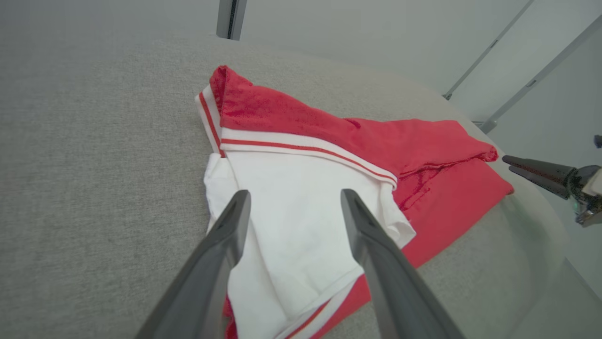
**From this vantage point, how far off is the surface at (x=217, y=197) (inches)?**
5.9 inches

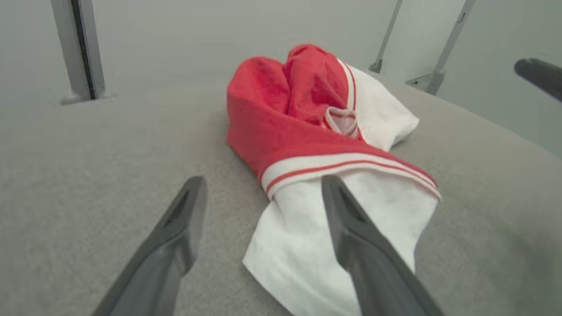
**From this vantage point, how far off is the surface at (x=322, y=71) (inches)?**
10.7 inches

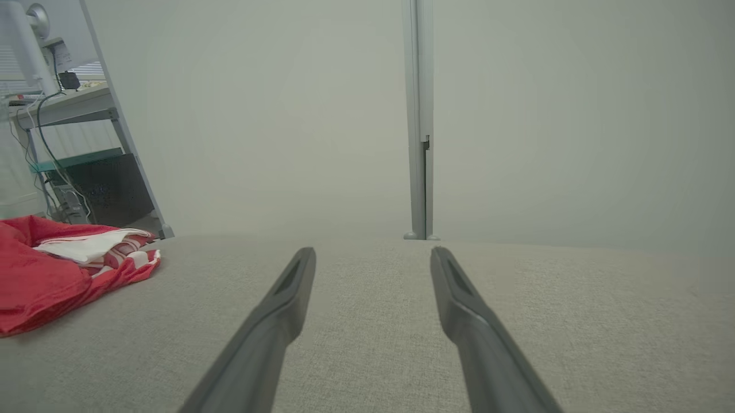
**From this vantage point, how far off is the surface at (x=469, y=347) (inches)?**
2.8 inches

